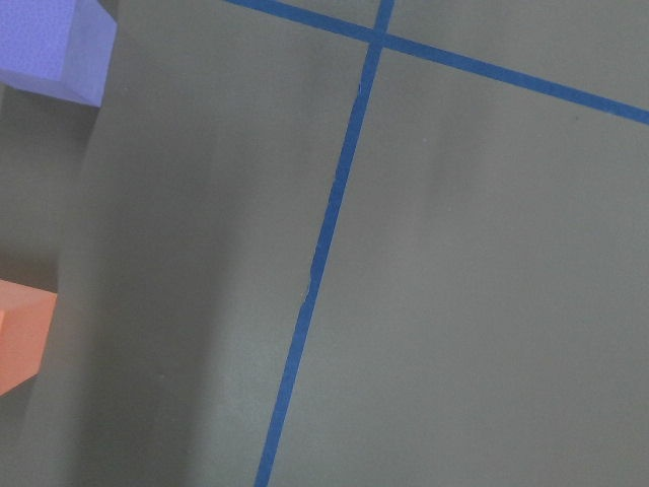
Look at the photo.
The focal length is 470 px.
Prompt: Point to the orange block.
Response: x=18, y=346

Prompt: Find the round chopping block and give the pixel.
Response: I can't tell, because I don't see any round chopping block.

Prompt: please estimate depth for the purple block
Use centimetres. Use a full sentence.
Response: The purple block lies at roughly 27.5 cm from the camera.

